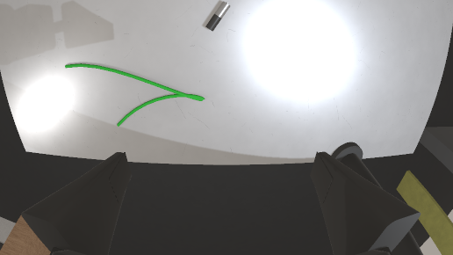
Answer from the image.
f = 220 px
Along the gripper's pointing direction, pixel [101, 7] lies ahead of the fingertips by 0.263 m.
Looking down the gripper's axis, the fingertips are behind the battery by 0.259 m.
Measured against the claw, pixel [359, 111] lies right.
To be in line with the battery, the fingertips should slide 0.004 m left.
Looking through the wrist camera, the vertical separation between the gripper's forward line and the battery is 0.076 m up.
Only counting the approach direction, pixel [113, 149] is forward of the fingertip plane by 0.267 m.
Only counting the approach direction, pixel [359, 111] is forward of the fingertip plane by 0.291 m.
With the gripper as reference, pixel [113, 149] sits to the left.
